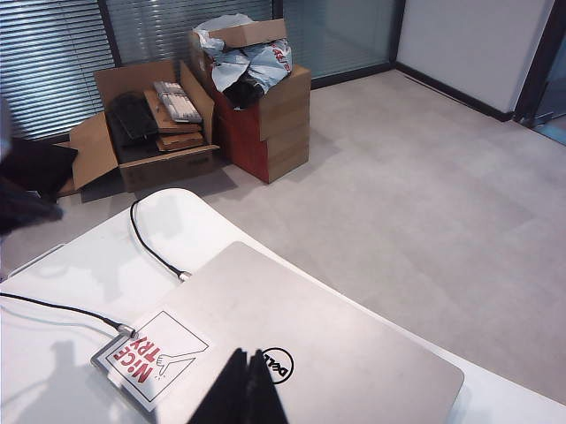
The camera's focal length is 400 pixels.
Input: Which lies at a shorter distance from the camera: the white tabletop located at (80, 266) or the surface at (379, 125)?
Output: the white tabletop located at (80, 266)
